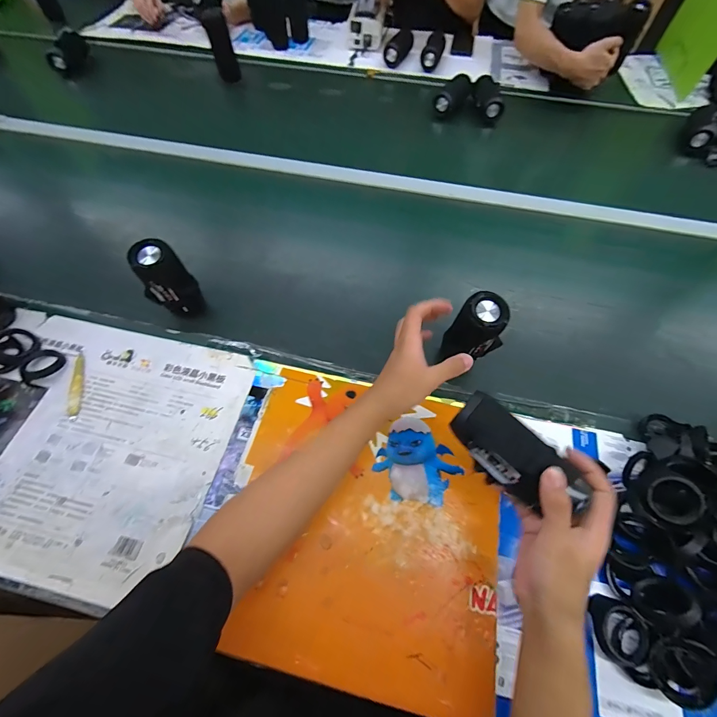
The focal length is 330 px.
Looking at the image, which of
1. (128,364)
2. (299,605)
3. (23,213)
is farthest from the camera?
(23,213)

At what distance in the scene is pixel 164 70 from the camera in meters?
1.303

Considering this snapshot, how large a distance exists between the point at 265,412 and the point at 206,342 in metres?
0.176

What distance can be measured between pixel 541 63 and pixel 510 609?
140.9 centimetres

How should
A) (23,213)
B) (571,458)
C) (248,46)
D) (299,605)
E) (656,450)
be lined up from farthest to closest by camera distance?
(248,46), (23,213), (656,450), (299,605), (571,458)

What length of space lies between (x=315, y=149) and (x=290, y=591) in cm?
137.3

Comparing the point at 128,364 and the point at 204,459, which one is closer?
the point at 204,459

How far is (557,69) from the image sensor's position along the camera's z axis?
99.4cm

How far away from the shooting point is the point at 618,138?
1.053 meters

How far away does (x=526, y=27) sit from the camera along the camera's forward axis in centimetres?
101.2

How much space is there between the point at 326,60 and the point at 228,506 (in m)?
1.413

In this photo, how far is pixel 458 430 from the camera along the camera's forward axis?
38.6 cm

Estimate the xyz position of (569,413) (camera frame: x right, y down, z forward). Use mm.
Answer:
(335, 87, 530)

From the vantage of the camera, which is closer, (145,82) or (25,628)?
(25,628)

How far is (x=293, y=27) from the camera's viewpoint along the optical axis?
3.847 ft

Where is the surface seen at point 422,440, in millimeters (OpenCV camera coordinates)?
(98, 125, 508)

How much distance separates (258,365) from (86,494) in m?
0.298

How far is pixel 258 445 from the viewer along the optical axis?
19.73 inches

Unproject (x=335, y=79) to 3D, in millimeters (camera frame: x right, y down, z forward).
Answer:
(-77, -927, 1107)

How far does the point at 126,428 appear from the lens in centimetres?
51.6

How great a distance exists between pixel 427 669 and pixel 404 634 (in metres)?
0.040

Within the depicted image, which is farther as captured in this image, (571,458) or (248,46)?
(248,46)

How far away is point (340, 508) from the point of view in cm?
46.5
